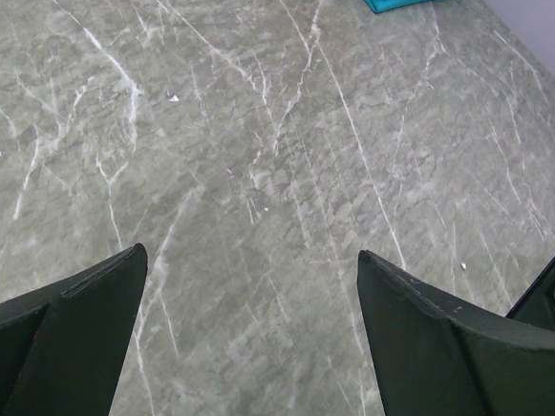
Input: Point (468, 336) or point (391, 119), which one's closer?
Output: point (468, 336)
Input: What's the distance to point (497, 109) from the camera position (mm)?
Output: roughly 572 mm
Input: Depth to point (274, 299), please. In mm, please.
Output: roughly 359 mm
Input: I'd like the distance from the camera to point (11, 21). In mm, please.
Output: roughly 383 mm
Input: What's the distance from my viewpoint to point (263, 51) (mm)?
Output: roughly 473 mm
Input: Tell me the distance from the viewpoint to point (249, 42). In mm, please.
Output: roughly 472 mm
